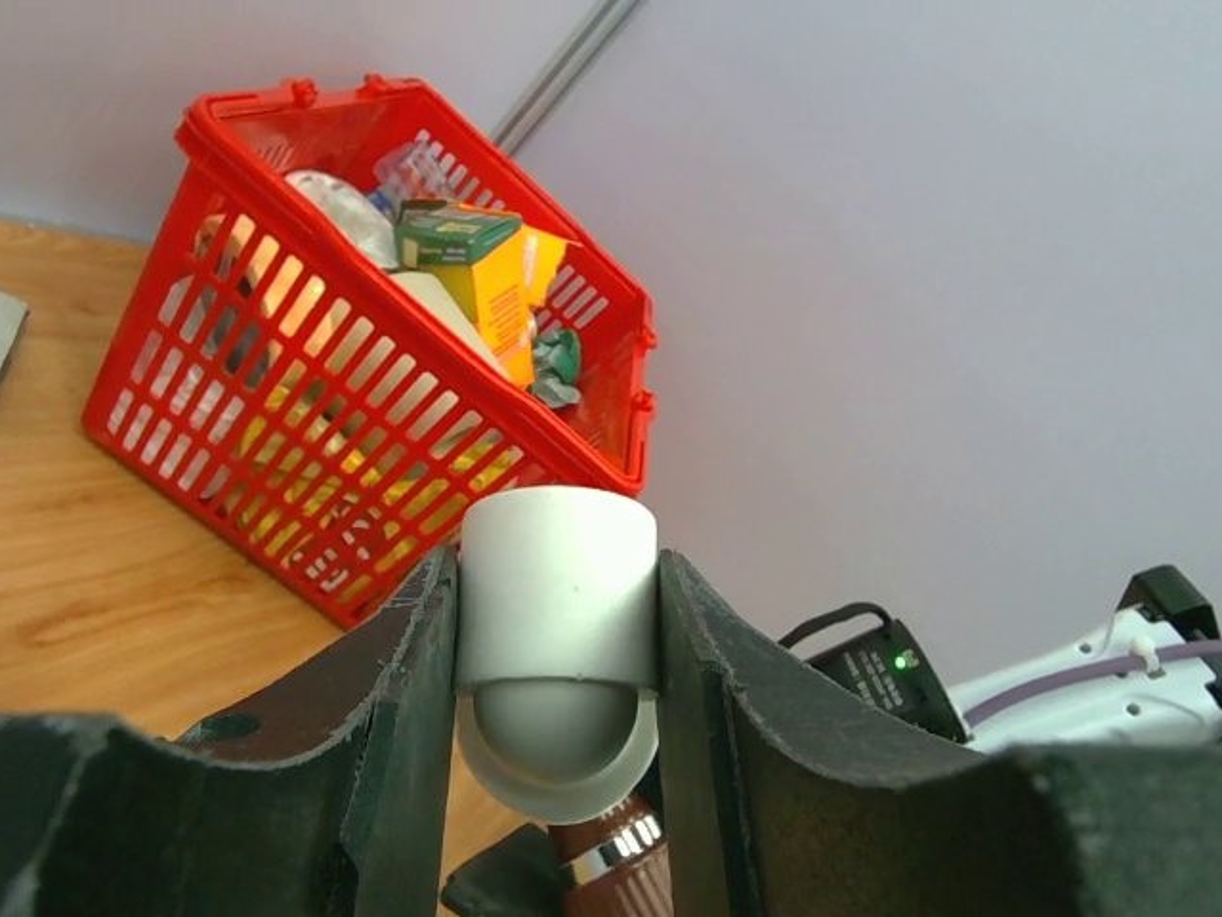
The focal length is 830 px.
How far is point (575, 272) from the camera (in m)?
0.84
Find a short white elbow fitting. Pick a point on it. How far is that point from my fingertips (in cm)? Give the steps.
Where the fingertips would meet: at (560, 563), depth ≈ 14.9 cm
Short white elbow fitting: at (556, 677), depth ≈ 12.1 cm
Forward = object depth − fingertip depth = 12.1 − 14.9 = -2.8 cm
Right of the fingertips ≈ 0.0 cm
Down from the fingertips ≈ 1.4 cm
Distance = √(forward² + right² + down²) = √((-2.8)² + 0.0² + 1.4²) = 3.1 cm
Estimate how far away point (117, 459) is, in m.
0.54
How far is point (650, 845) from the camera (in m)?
0.27
